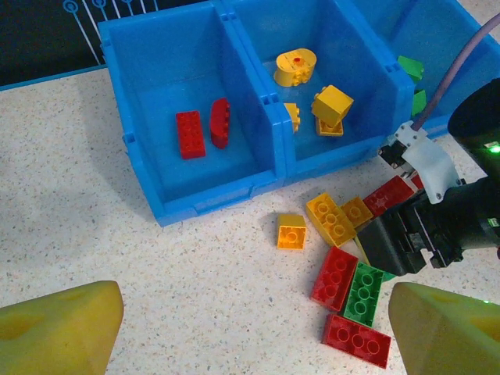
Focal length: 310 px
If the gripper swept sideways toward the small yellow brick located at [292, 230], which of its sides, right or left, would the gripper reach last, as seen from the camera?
right
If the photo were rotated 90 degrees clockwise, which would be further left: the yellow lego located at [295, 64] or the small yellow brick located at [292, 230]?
the small yellow brick
